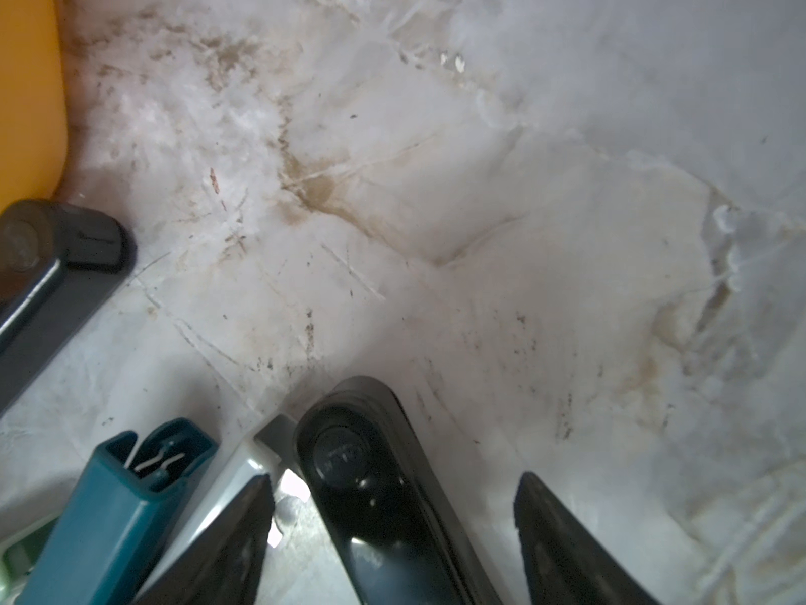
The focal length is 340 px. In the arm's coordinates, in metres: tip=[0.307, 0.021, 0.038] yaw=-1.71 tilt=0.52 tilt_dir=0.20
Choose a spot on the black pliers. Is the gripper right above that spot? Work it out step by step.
Black pliers: at (374, 497)
Going straight down, the gripper lands at: (397, 493)
Offset right in the picture ≈ -0.004 m
Offset up in the picture ≈ 0.001 m
Picture right, in the arm's axes = (cos(yaw), sin(yaw)) = (cos(-1.71), sin(-1.71)) = (-0.139, -0.990)
Picture up, in the arm's axes = (-sin(yaw), cos(yaw)) = (0.990, -0.139)
Move = offset right * picture right + offset up * picture up = -0.004 * (-0.139, -0.990) + 0.001 * (0.990, -0.139) = (0.002, 0.004) m
Target = tip + move = (0.307, 0.021) + (0.002, 0.004) = (0.309, 0.025) m
Distance to move = sqrt(0.002^2 + 0.004^2) = 0.004 m
Lined up (within 0.02 m)? 0.004 < 0.02, so yes
